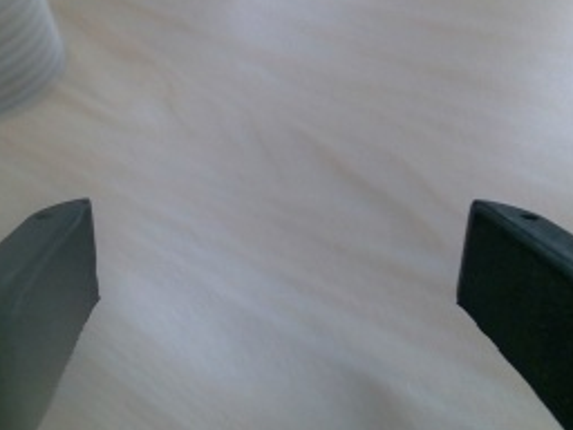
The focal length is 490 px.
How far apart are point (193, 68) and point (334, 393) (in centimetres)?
14.5

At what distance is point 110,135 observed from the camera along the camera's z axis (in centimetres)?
18.3

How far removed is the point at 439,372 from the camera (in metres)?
0.143

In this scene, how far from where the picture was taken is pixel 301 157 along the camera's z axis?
0.183 meters

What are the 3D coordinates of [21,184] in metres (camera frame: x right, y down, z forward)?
(-0.097, -0.011, 0.167)

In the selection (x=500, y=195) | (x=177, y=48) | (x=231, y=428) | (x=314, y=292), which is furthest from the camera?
(x=177, y=48)

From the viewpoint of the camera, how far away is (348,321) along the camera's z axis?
0.149m

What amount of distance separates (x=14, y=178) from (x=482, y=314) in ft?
0.518

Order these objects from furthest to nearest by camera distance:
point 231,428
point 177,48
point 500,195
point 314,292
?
point 177,48 > point 500,195 > point 314,292 > point 231,428

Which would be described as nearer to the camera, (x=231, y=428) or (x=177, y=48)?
(x=231, y=428)

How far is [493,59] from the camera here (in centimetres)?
22.5

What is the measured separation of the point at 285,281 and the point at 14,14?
5.16 inches

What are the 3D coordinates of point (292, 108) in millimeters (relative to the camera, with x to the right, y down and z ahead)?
(2, -43, 198)

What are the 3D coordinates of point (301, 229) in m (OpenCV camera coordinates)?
(0.004, 0.005, 0.166)

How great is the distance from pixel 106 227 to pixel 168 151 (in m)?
0.039

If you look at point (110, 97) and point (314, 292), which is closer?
point (314, 292)

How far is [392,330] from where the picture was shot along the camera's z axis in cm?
14.9

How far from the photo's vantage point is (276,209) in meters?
0.170

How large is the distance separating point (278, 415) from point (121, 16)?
194mm

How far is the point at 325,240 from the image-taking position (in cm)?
16.4

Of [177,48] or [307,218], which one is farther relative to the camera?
[177,48]

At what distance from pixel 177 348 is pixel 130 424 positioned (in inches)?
0.92

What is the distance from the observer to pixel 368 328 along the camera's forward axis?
14.8 cm
